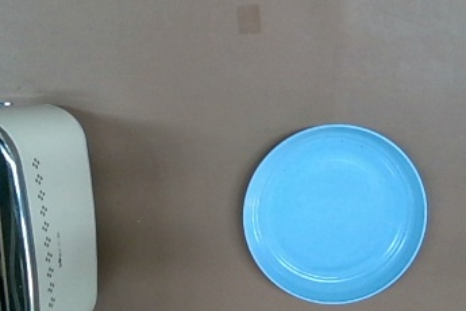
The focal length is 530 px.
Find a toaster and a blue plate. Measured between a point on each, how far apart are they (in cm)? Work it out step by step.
Toaster: pixel (14, 156), depth ≈ 39.0 cm
Blue plate: pixel (335, 200), depth ≈ 57.5 cm
Difference in the image plane ≈ 27.0 cm
Depth difference = 57.5 - 39.0 = 18.5 cm
Straight-line distance = √(difference in the image plane² + depth difference²) = √(27.0² + 18.5²) = 32.7 cm
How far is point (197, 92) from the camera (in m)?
0.560
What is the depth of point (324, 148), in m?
0.562
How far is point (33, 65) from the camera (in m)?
0.551
